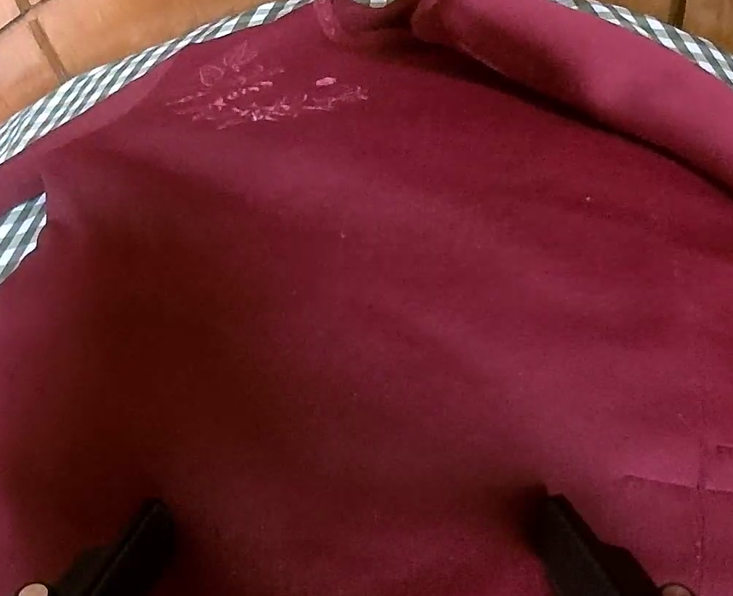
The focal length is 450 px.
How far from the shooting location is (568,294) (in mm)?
125

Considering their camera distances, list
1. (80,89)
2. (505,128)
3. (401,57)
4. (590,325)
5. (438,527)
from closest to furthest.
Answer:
(438,527) < (590,325) < (505,128) < (401,57) < (80,89)

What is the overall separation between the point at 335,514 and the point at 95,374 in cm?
9.5

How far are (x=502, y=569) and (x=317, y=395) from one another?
64 millimetres

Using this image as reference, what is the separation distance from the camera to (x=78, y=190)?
0.641ft

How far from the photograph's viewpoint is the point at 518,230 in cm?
14.1

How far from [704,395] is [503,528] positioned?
0.238ft

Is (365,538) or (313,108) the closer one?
(365,538)

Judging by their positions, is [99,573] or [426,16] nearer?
[99,573]

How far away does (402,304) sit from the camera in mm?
129

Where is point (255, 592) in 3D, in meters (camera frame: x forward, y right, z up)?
(0.086, -0.026, -0.068)

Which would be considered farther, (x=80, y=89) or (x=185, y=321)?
(x=80, y=89)

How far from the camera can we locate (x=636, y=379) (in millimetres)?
107

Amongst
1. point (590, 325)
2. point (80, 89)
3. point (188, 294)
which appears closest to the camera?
point (590, 325)

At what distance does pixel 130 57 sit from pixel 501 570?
0.58 m

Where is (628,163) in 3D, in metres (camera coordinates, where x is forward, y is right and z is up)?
(0.157, 0.106, 0.060)

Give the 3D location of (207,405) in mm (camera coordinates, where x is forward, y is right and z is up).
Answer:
(118, -45, -29)

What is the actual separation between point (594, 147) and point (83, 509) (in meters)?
0.23

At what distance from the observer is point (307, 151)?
176 millimetres

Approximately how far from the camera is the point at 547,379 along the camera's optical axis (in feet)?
0.36

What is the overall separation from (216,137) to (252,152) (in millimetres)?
30

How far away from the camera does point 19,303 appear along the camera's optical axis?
16.1 cm

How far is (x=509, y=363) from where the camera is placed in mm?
114
